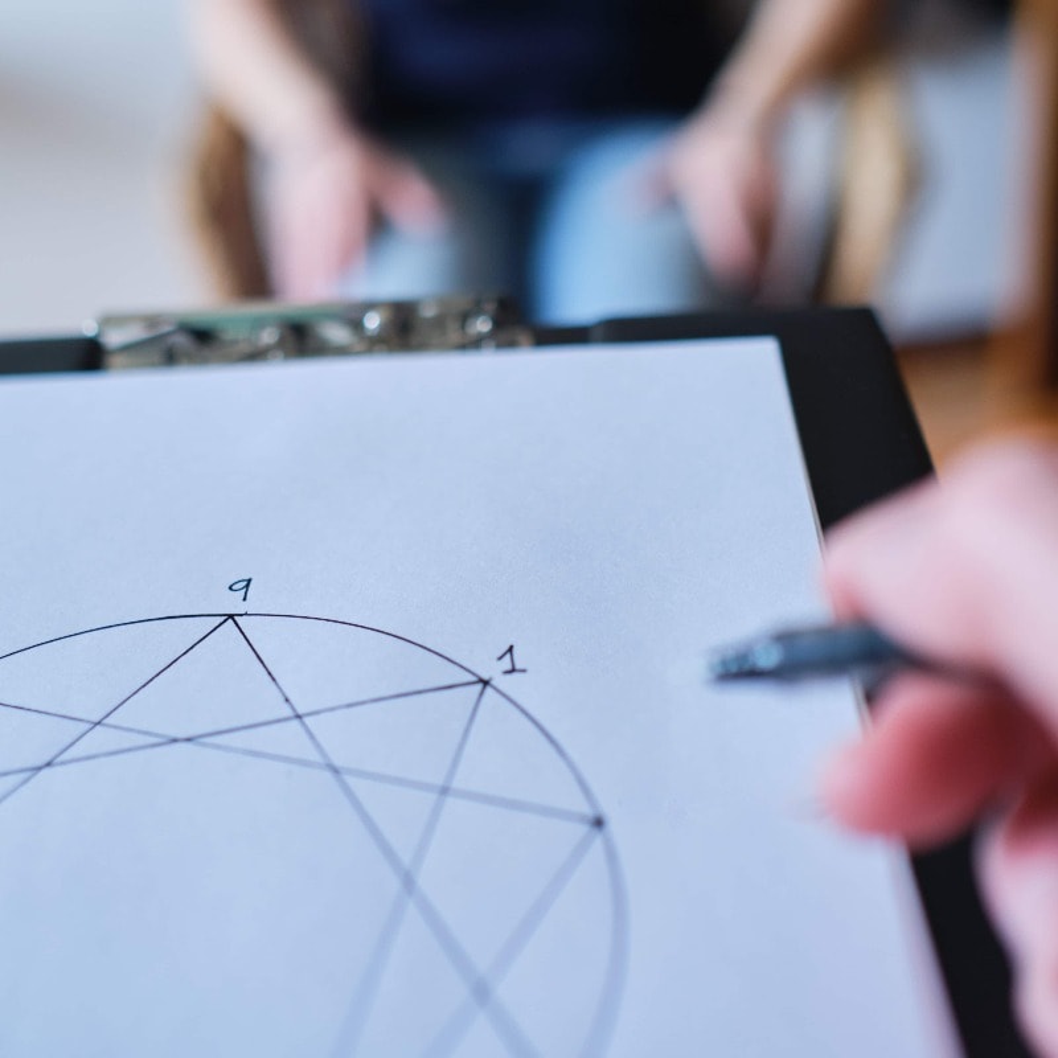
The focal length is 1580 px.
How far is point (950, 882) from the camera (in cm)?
31.3
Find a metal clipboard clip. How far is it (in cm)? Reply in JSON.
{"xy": [307, 332], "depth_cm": 40.8}
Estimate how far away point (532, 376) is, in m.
0.39
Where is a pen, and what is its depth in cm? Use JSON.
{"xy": [815, 655], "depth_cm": 30.6}
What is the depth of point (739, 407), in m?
0.38
